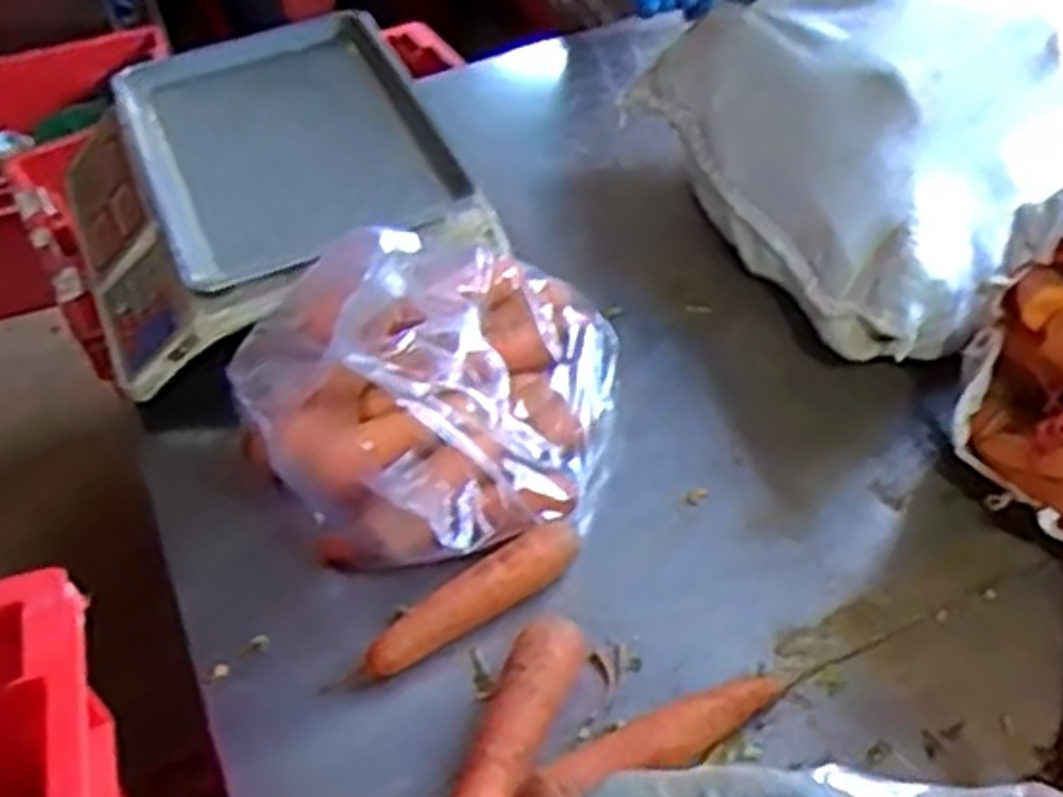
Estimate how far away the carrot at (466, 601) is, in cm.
72.8
